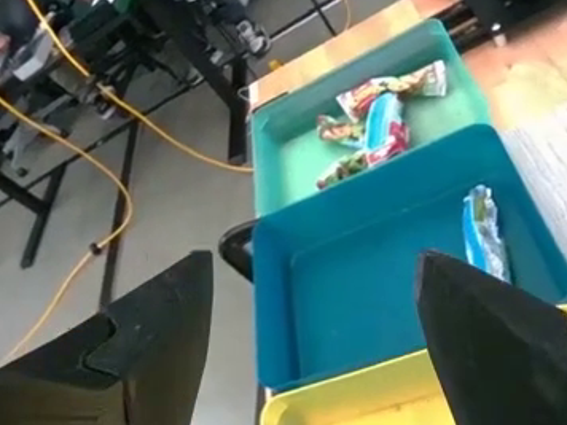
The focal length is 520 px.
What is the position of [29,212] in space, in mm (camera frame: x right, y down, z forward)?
(-1540, 0, 3030)

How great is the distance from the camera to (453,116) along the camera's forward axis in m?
0.581

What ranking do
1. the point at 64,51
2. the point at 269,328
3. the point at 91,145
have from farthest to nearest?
the point at 91,145 > the point at 64,51 > the point at 269,328

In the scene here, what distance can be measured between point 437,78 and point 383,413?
14.41 inches

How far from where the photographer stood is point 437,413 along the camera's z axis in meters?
0.422

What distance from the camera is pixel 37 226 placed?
9.319 ft

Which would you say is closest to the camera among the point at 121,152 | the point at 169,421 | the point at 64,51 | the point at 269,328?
the point at 169,421

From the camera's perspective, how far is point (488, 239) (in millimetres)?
455

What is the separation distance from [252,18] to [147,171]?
3.670 feet

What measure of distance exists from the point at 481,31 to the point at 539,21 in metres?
0.062

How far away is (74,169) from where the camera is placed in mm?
3036

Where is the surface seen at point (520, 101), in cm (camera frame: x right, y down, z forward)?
(24.8, -11.8, 55.2)

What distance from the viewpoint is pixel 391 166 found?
19.80 inches

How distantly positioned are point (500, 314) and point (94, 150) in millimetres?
3189

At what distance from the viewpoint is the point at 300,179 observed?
2.155 ft

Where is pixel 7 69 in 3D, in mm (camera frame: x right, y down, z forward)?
(-1102, -571, 1957)

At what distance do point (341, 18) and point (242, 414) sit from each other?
70.70 inches

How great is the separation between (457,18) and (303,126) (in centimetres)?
23.7

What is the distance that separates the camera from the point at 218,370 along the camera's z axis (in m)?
1.623

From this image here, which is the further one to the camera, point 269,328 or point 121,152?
point 121,152

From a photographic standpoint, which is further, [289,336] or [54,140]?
[54,140]

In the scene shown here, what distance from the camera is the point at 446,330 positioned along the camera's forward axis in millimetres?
90

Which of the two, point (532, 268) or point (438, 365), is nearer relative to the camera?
point (438, 365)
